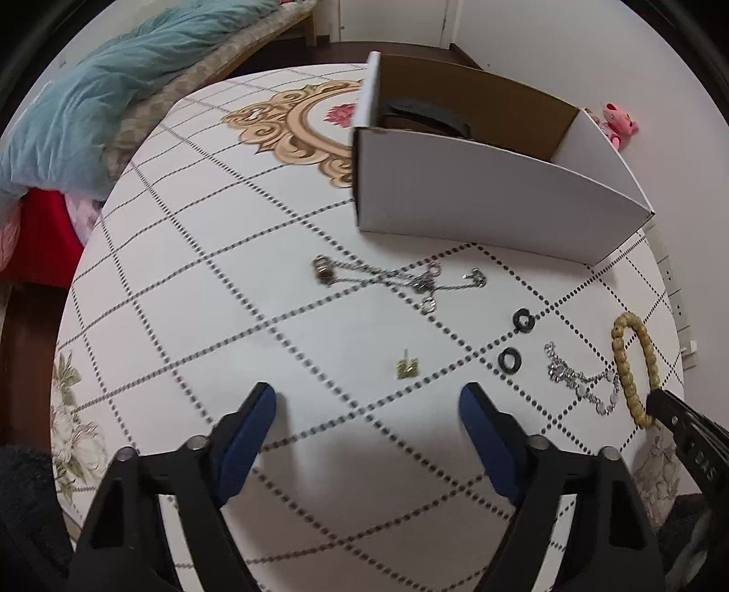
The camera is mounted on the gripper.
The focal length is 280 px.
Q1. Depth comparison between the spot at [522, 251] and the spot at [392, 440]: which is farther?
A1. the spot at [522, 251]

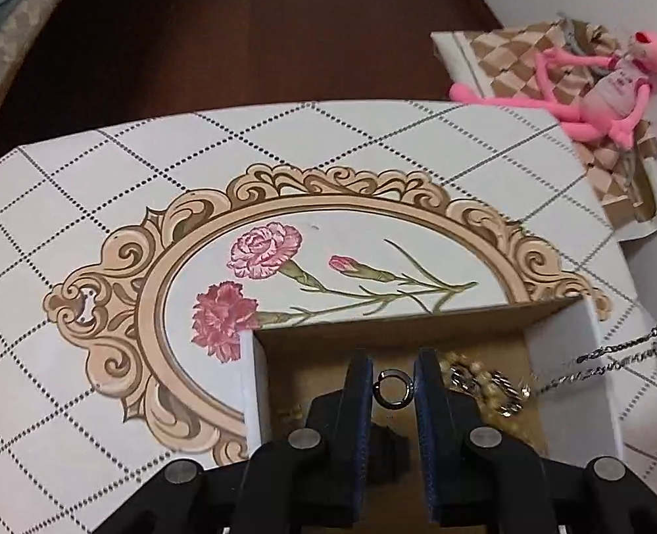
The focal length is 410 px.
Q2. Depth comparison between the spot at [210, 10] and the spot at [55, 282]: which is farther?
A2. the spot at [210, 10]

